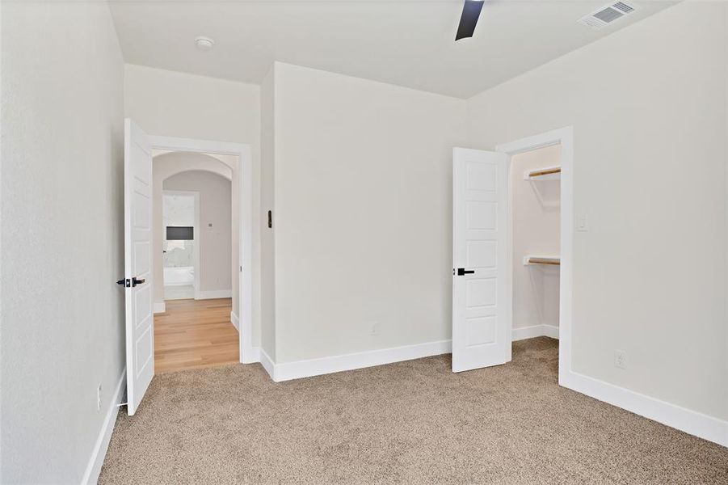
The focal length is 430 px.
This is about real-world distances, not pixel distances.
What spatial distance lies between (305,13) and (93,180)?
5.49 ft

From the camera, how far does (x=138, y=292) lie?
311cm

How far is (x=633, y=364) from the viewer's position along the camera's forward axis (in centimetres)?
296

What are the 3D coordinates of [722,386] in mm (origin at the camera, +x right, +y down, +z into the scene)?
(2086, 839, 2500)

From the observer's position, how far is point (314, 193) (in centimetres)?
378

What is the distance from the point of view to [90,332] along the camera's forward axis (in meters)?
2.13

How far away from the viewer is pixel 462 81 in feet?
13.3

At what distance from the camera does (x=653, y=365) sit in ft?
9.36

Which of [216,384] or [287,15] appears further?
[216,384]

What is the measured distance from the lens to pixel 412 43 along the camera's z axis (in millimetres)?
3273

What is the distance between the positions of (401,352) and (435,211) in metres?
1.44

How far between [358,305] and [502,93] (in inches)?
95.5

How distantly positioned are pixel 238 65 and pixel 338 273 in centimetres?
198

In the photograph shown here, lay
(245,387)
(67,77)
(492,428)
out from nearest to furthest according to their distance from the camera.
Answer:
(67,77)
(492,428)
(245,387)

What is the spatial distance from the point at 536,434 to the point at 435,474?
0.80 m

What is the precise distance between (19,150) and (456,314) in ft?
10.9

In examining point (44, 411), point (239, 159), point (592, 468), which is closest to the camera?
point (44, 411)

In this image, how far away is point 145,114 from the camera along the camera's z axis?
370 centimetres

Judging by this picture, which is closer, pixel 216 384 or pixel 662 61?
pixel 662 61

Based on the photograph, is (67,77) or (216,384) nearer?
(67,77)

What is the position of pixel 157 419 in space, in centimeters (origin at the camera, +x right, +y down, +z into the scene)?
(-136, 116, 282)

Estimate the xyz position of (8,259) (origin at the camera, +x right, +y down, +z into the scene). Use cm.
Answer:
(-92, 5, 111)

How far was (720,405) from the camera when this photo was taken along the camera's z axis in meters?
2.50
